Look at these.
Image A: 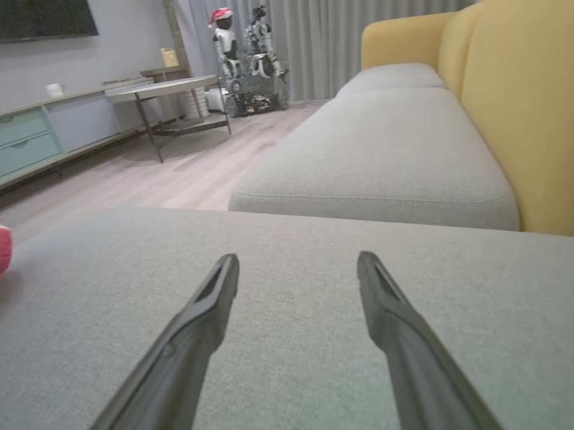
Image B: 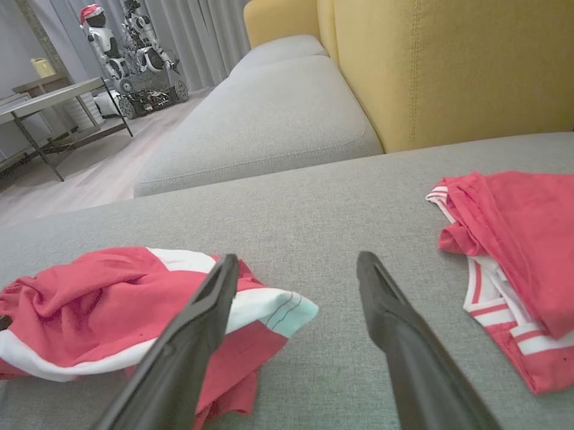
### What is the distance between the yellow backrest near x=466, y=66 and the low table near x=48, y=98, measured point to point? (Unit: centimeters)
Around 226 centimeters, point to point.

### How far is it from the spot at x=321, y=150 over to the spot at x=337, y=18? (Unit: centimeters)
That's roughly 95 centimeters.

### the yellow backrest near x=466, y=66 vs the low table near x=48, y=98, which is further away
That would be the low table.

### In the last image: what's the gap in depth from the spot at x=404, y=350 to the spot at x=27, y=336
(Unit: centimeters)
Close to 13 centimeters.

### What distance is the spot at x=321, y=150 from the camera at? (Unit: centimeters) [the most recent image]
Depth: 59 centimeters.

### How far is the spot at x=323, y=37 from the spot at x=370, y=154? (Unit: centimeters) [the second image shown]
~170 centimeters

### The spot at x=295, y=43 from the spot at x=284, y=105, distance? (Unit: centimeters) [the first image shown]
They're about 76 centimeters apart.

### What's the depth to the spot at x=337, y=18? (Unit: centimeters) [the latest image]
Roughly 125 centimeters.

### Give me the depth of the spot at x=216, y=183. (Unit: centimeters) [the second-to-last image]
Somewhere near 163 centimeters.

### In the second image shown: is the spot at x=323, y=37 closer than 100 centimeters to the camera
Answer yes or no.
no

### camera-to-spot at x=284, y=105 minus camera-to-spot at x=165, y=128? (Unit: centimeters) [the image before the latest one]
The spot at x=284, y=105 is 53 centimeters farther back.

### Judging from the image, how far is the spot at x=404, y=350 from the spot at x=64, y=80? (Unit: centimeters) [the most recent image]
Estimated: 361 centimeters.

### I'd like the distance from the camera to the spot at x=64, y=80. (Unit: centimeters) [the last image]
276 centimeters from the camera.

